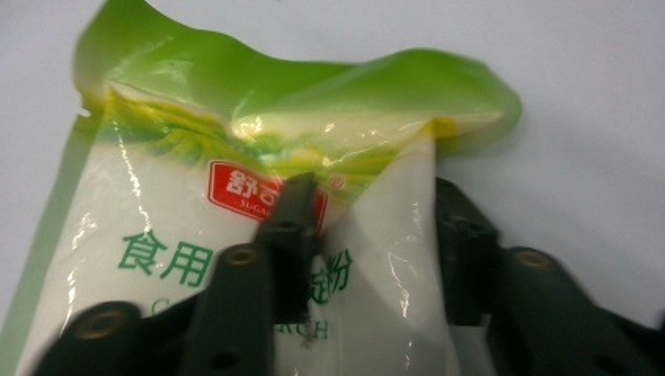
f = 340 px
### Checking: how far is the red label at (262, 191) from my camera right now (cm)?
9.1

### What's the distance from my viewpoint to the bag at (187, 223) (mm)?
83

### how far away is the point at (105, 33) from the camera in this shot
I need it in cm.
9.8

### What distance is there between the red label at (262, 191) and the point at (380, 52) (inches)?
3.4

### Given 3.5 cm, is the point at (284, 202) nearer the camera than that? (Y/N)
N

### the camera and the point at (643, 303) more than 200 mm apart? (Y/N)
N

